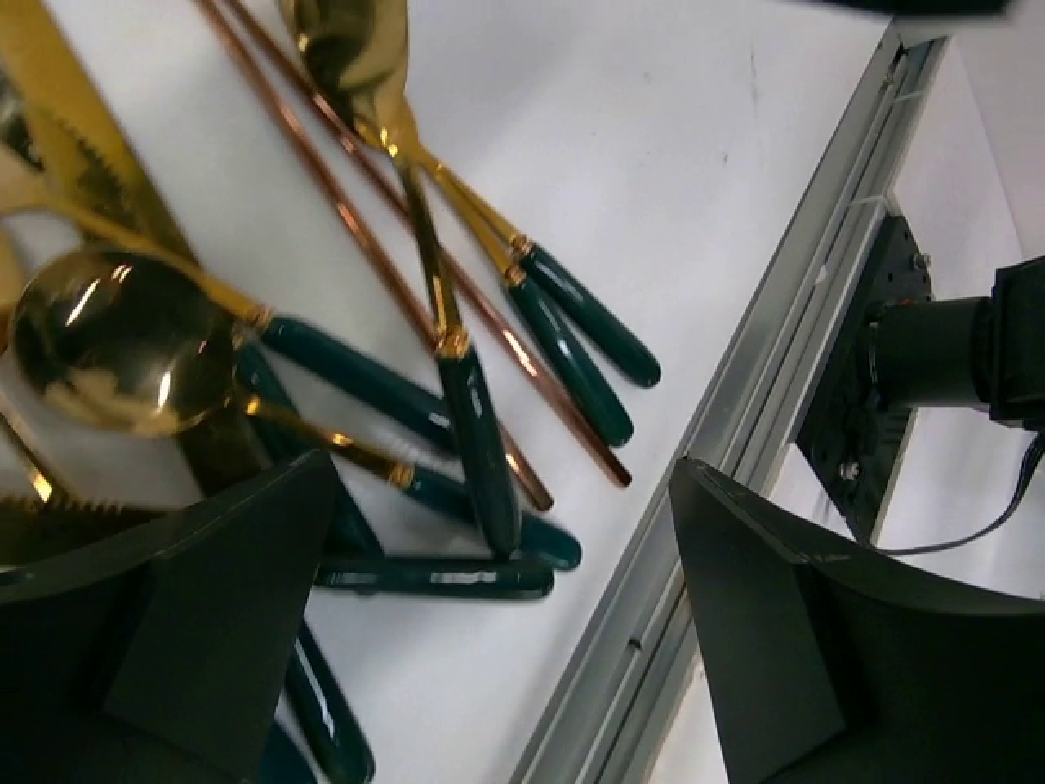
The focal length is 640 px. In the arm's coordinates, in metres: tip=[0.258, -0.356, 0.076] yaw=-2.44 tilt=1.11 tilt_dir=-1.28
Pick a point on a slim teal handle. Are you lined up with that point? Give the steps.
Slim teal handle: at (502, 531)
Where the gripper would land if lowered straight down: (385, 463)
Offset right in the picture ≈ 0.024 m
Offset up in the picture ≈ -0.020 m
Picture right, in the arm's axes = (cos(yaw), sin(yaw)) = (cos(-2.44), sin(-2.44)) = (-0.764, -0.645)
Picture up, in the arm's axes = (-sin(yaw), cos(yaw)) = (0.645, -0.764)
Move = offset right × picture right + offset up × picture up = 0.024 × (-0.764, -0.645) + (-0.020) × (0.645, -0.764) = (-0.031, 0.000) m
Goal = tip + move = (0.258, -0.356) + (-0.031, 0.000) = (0.227, -0.356) m
Length of the move = √((-0.031)² + 0.000²) = 0.031 m
Lined up (within 0.02 m)? 0.031 ≥ 0.02, so no
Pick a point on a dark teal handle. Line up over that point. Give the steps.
Dark teal handle: at (590, 314)
Where the gripper would land if lowered straight down: (385, 463)
Offset right in the picture ≈ 0.080 m
Offset up in the picture ≈ 0.054 m
Picture right, in the arm's axes = (cos(yaw), sin(yaw)) = (cos(-2.44), sin(-2.44)) = (-0.764, -0.645)
Picture up, in the arm's axes = (-sin(yaw), cos(yaw)) = (0.645, -0.764)
Move = offset right × picture right + offset up × picture up = 0.080 × (-0.764, -0.645) + 0.054 × (0.645, -0.764) = (-0.026, -0.093) m
Goal = tip + move = (0.258, -0.356) + (-0.026, -0.093) = (0.232, -0.449) m
Length of the move = √((-0.026)² + (-0.093)²) = 0.097 m
Lined up before moving (within 0.02 m)? 0.097 ≥ 0.02, so no
